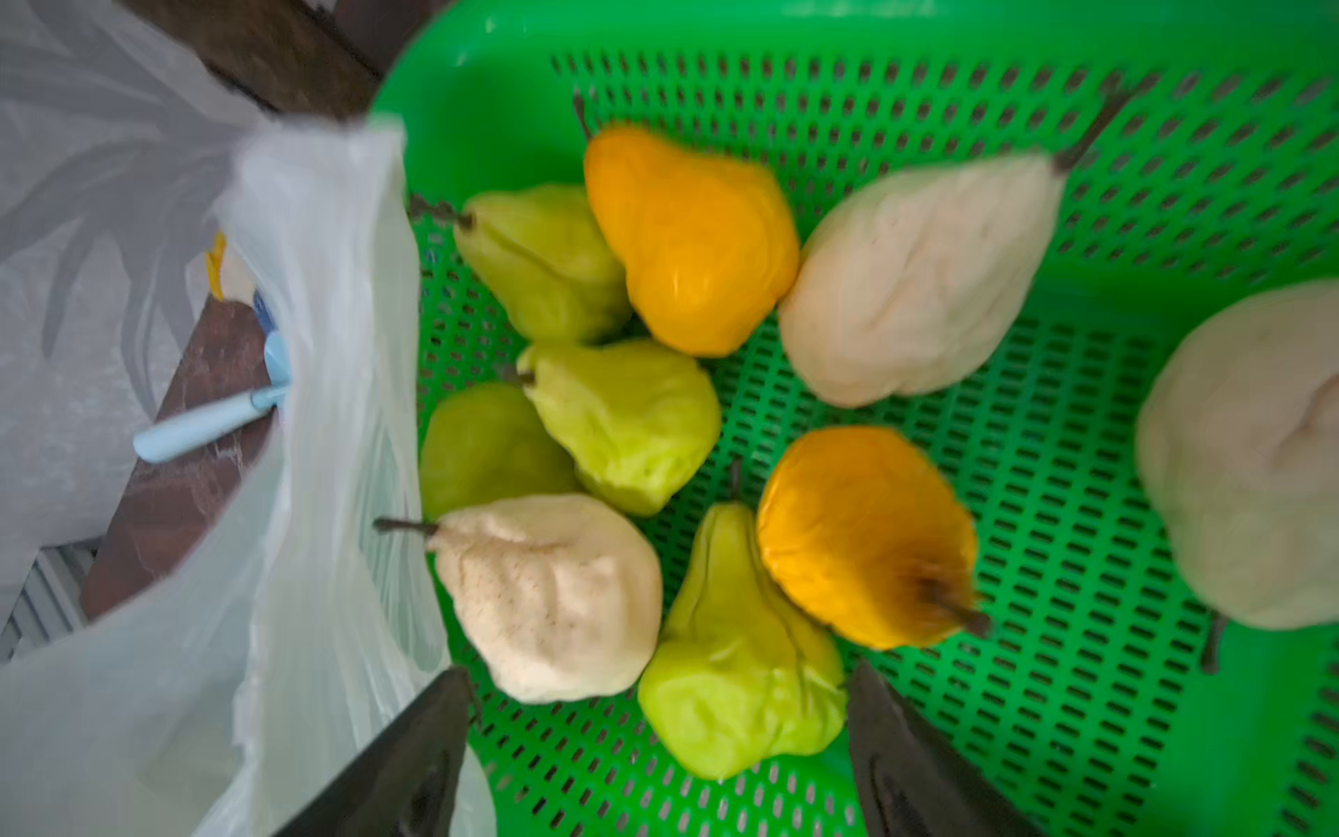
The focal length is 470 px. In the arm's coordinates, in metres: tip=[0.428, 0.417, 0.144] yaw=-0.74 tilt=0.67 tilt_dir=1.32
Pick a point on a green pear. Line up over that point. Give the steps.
Green pear: at (625, 402)
Where the gripper would land: (731, 601)
Offset right in the picture ≈ -0.034 m
Offset up in the picture ≈ 0.065 m
Picture right, in the arm's axes = (cos(yaw), sin(yaw)) = (cos(-0.74), sin(-0.74)) = (0.738, -0.674)
Picture up, in the arm's axes = (-sin(yaw), cos(yaw)) = (0.674, 0.738)
Move = offset right × picture right + offset up × picture up = -0.034 × (0.738, -0.674) + 0.065 × (0.674, 0.738) = (0.019, 0.071) m
New position = tip + move = (0.428, 0.417) + (0.019, 0.071) = (0.447, 0.488) m
Length of the move = √(0.019² + 0.071²) = 0.073 m
Lined up to begin with (within 0.02 m)? 0.073 ≥ 0.02, so no
